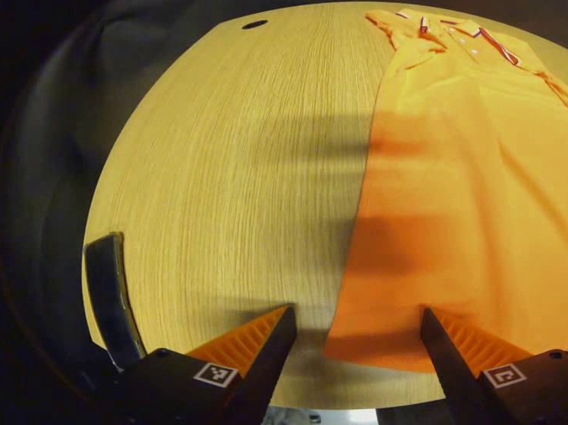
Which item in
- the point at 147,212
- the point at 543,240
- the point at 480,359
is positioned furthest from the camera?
the point at 147,212

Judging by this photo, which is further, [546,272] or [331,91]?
[331,91]

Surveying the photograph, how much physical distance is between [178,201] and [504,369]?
0.818 ft

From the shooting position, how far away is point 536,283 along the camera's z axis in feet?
0.308

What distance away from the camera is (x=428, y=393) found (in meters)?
0.099

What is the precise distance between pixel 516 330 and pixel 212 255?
23.0cm

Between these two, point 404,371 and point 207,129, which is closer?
point 404,371

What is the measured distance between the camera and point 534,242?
0.103 meters

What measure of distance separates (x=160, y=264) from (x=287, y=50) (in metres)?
0.330

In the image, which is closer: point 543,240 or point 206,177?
point 543,240

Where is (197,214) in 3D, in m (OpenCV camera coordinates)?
(-0.073, 0.002, 0.196)

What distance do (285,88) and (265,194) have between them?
0.140 metres

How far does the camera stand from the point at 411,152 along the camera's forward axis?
16.0cm

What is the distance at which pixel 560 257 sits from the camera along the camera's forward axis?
8.9 centimetres

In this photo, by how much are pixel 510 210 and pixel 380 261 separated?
107 mm

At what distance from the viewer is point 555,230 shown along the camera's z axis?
9.6 cm

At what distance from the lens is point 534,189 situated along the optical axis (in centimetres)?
11.2

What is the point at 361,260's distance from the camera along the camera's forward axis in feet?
0.475

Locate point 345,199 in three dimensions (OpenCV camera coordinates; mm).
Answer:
(42, -10, 164)

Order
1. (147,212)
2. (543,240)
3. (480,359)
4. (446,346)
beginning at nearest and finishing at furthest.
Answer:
1. (480,359)
2. (446,346)
3. (543,240)
4. (147,212)

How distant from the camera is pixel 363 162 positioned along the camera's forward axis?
6.72 inches

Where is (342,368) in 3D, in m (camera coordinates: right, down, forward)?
(0.029, 0.115, 0.125)

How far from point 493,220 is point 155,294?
10.82 inches
